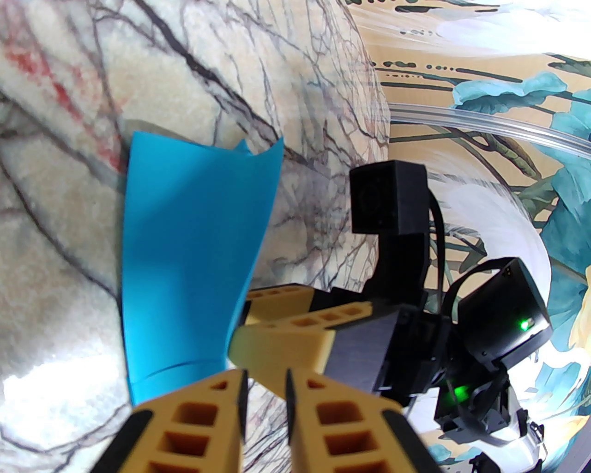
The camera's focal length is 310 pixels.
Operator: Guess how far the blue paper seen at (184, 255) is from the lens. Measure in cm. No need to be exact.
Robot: 13 centimetres, roughly.
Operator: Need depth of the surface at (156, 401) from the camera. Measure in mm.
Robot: Somewhere near 65 millimetres.
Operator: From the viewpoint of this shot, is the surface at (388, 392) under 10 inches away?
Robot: Yes.
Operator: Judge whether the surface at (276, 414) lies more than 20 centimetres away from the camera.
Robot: Yes.
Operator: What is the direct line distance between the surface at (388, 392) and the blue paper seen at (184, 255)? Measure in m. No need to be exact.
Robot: Roughly 0.12 metres in a straight line.
